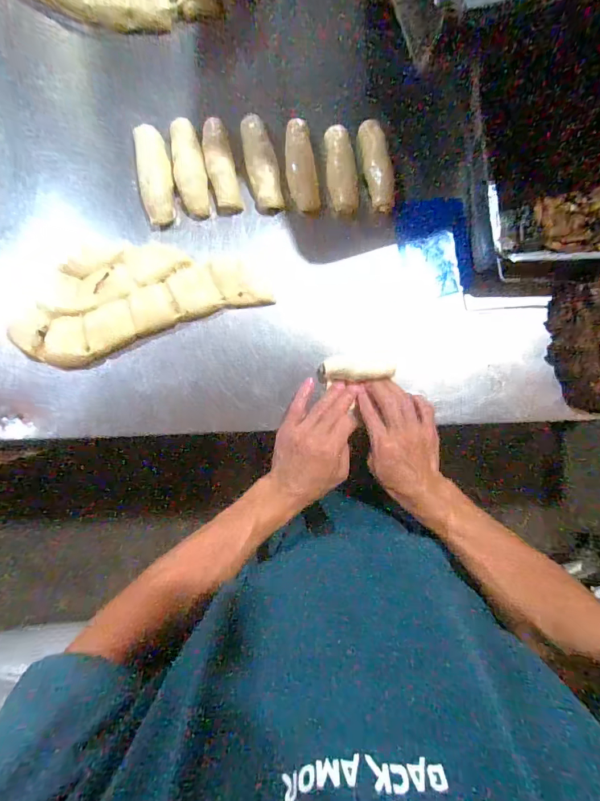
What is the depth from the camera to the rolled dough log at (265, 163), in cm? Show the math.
Edges: (249, 114), (272, 213)
Real span across the line of sight ≈ 11.7 cm
Apparent span = √((272 - 249)² + (213 - 114)²) = 102 px
Focal length ≈ 400 px
Depth = focal length × real span / apparent span = 400 × 11.7 / 102 = 45.9 cm
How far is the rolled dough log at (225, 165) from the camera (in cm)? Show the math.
Edges: (209, 117), (231, 214)
Real span across the line of sight ≈ 11.2 cm
Apparent span = √((231 - 209)² + (214 - 117)²) = 99 px
Depth = focal length × real span / apparent span = 400 × 11.2 / 99 = 45.3 cm
